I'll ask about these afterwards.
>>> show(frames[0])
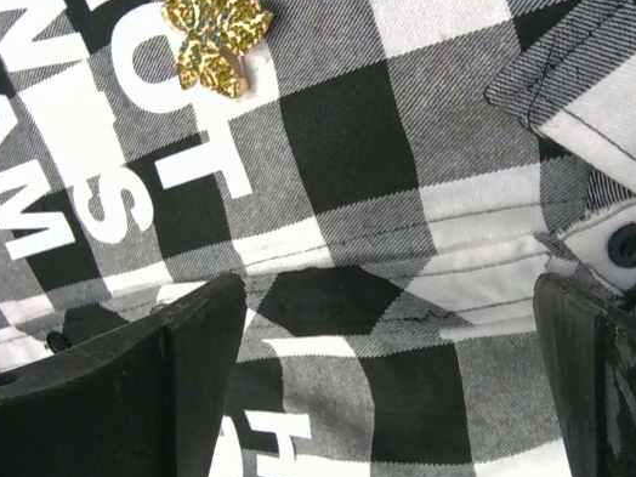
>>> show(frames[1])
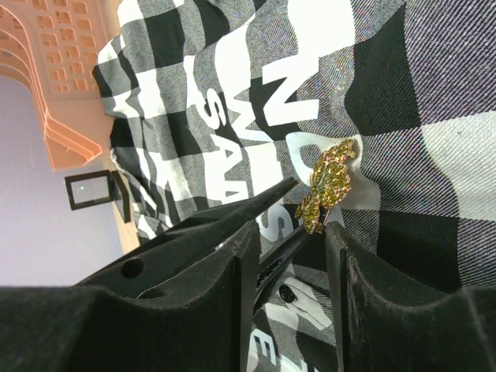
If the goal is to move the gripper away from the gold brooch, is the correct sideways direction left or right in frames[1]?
left

